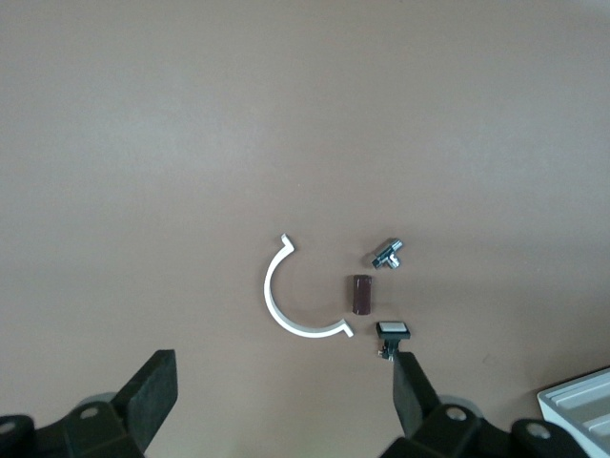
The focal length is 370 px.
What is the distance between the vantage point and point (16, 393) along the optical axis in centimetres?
63.4

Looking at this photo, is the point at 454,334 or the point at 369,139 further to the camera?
the point at 454,334

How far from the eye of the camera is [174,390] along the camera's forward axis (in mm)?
155

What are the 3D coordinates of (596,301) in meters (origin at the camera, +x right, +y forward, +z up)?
(0.496, 0.630, -0.119)

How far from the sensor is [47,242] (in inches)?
23.63

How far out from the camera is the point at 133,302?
2.022ft

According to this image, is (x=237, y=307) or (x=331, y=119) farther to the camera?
(x=237, y=307)

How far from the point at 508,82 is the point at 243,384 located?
25.98 inches

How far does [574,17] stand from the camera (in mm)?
566

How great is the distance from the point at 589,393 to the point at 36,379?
3.107 feet

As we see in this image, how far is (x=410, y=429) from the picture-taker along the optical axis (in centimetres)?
12.4

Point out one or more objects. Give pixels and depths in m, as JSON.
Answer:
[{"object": "metal fitting", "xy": [387, 254], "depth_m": 0.593}, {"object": "brown block", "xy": [361, 294], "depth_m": 0.599}]

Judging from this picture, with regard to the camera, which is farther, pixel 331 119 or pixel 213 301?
pixel 213 301

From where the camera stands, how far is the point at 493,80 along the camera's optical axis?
0.576 metres

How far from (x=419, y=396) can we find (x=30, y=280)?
70.0 centimetres

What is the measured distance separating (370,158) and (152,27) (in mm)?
389

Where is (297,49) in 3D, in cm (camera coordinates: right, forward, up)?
(-1.6, 56.5, 28.2)

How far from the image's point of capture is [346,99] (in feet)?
1.891
